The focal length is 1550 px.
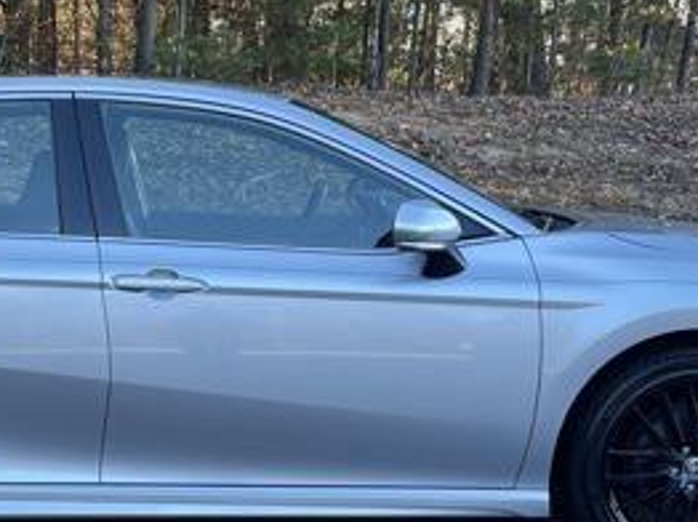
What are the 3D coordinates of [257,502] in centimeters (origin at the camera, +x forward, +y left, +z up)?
(496, 29, -77)

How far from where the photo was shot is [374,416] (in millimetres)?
4950

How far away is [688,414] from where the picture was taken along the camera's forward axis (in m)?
5.18

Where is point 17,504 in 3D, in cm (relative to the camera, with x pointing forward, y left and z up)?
(486, 106, -78)

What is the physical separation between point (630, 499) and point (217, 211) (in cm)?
164

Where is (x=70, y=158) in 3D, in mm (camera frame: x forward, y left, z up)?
(4976, 897, 332)

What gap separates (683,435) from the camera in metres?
5.17

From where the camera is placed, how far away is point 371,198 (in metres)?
5.10

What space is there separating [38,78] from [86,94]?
22cm

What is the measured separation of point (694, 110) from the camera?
1876 cm

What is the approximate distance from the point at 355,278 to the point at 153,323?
655 millimetres

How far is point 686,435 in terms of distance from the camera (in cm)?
517

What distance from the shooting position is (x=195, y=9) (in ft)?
80.1

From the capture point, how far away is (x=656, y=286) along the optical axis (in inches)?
200

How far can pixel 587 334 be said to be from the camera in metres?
5.02

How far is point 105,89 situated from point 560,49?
978 inches
